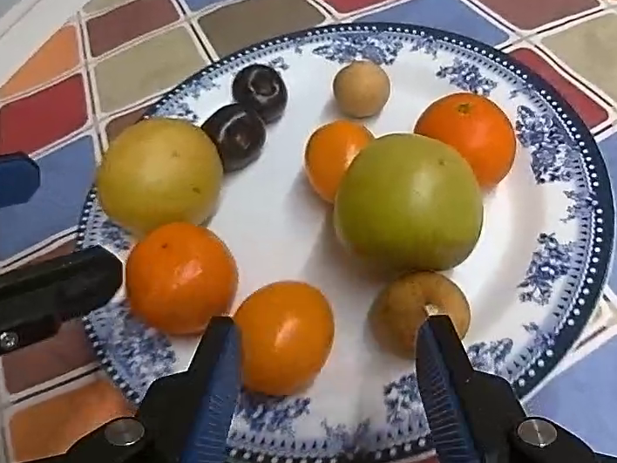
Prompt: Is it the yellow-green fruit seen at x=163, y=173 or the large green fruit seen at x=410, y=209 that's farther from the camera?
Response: The yellow-green fruit.

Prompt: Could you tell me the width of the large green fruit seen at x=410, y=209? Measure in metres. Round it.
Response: About 0.05 m.

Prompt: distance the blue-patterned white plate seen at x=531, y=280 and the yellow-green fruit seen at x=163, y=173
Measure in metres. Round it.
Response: About 0.13 m.

